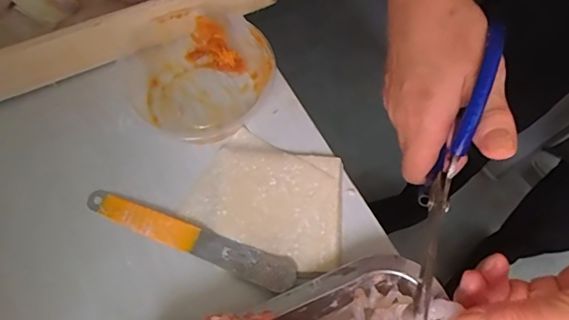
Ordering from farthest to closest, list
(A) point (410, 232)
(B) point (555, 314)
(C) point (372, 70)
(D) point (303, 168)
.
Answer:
(C) point (372, 70), (A) point (410, 232), (D) point (303, 168), (B) point (555, 314)

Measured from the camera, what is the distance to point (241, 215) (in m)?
0.31

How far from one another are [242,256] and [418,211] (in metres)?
0.80

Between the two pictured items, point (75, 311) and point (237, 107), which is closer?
point (75, 311)

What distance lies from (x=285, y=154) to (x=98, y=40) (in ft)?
0.54

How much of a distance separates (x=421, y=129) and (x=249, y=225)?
130 mm

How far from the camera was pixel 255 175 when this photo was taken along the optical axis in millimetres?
328

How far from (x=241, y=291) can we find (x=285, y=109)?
144mm

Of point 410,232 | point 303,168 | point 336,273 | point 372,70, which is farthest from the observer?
point 372,70

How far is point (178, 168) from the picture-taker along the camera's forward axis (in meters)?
0.33

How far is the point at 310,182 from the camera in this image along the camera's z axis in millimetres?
326

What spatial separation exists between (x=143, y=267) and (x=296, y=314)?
0.356ft

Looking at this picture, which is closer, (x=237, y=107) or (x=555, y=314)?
(x=555, y=314)

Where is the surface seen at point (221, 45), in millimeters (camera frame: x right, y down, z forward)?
(-50, -91, 363)

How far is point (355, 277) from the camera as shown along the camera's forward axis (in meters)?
0.28

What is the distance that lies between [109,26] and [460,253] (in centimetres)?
89.7

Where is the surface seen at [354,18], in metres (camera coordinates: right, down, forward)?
(0.184, -0.374, 1.205)

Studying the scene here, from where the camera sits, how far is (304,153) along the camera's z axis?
0.34 m

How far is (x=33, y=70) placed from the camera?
1.102 feet

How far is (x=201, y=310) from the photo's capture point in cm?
28.7

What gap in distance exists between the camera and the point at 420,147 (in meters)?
0.29

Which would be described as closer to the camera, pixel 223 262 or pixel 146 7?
pixel 223 262

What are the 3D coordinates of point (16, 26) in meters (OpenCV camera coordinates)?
(-0.217, -0.108, 0.368)
